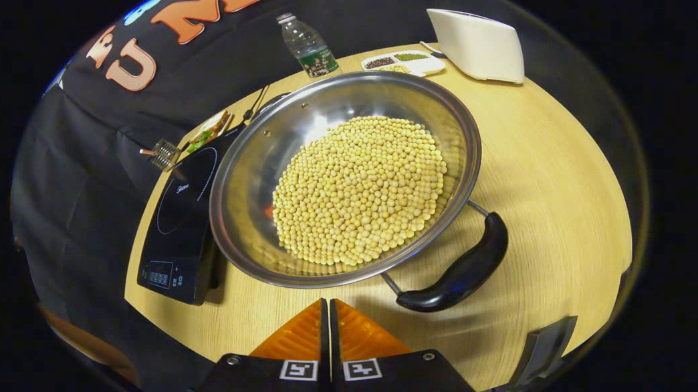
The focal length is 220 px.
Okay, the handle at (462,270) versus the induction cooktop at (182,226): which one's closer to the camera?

the handle

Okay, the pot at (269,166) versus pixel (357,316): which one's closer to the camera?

pixel (357,316)

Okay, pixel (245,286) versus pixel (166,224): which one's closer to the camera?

pixel (245,286)

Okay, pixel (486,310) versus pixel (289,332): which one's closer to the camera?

pixel (289,332)

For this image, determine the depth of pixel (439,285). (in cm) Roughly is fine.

13 centimetres

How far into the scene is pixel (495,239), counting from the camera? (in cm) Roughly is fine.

13 centimetres

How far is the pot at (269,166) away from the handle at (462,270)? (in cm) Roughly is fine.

24 centimetres

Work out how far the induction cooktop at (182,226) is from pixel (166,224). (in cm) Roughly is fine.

7 centimetres

